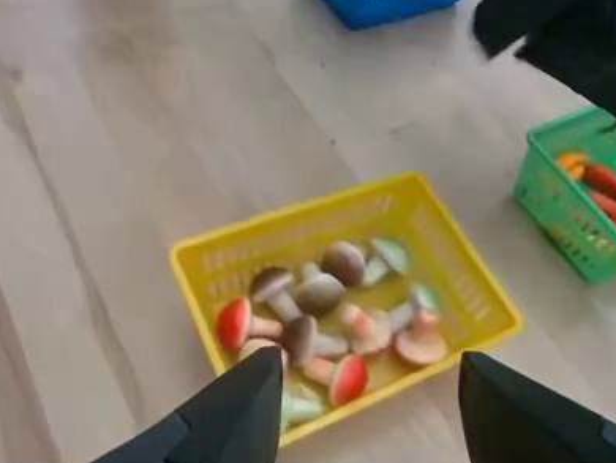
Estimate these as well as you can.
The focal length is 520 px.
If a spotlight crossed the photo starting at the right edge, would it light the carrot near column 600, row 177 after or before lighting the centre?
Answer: before
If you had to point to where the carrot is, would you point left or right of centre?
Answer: right
